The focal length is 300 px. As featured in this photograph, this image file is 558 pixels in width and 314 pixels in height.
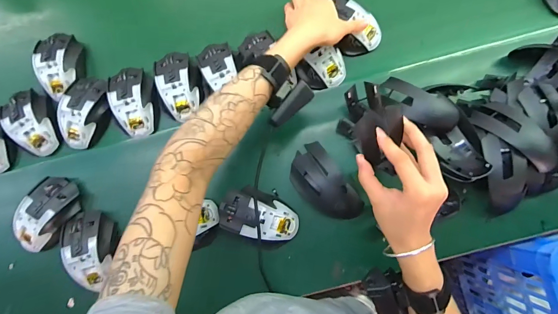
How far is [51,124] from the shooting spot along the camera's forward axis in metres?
0.498

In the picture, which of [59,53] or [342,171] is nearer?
[342,171]

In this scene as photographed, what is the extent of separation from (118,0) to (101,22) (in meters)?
0.057

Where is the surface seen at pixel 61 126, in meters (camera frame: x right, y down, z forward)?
(-0.349, -0.049, 0.486)

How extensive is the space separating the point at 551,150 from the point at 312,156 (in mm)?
319

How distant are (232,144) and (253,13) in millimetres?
473

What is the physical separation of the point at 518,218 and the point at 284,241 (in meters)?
0.346

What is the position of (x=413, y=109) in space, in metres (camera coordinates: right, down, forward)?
(0.194, -0.068, 0.438)

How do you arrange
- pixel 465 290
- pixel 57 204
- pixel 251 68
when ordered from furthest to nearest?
1. pixel 465 290
2. pixel 57 204
3. pixel 251 68

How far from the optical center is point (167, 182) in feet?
1.016

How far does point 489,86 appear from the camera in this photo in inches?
18.38

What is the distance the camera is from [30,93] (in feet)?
1.695

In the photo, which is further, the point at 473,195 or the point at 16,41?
the point at 16,41

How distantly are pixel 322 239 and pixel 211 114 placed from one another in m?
0.253

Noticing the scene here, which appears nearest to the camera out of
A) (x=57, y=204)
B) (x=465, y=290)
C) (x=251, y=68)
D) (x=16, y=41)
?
(x=251, y=68)

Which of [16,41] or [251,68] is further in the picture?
[16,41]

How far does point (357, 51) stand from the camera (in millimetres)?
520

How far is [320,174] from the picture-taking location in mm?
444

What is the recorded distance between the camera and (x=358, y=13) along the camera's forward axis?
1.583 feet

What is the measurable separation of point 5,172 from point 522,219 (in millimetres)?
823

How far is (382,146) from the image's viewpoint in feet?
1.069

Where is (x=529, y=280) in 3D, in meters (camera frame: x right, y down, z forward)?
(0.387, 0.191, 0.468)

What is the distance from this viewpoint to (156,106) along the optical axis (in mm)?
498
